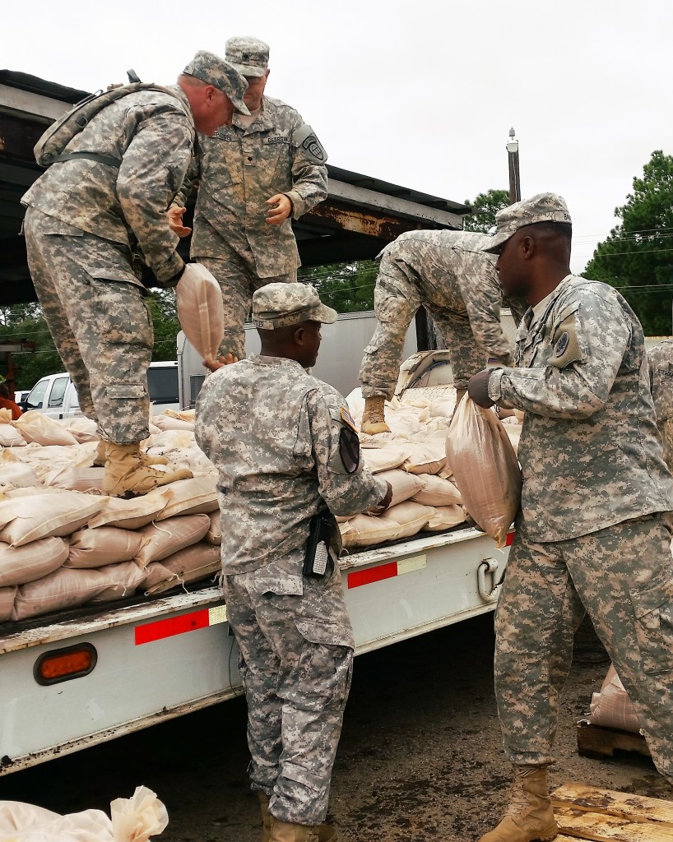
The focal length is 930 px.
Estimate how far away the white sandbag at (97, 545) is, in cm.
258.6
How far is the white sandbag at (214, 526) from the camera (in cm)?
287.3
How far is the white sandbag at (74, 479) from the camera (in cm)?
329.3
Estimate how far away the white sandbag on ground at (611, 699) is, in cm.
338.9
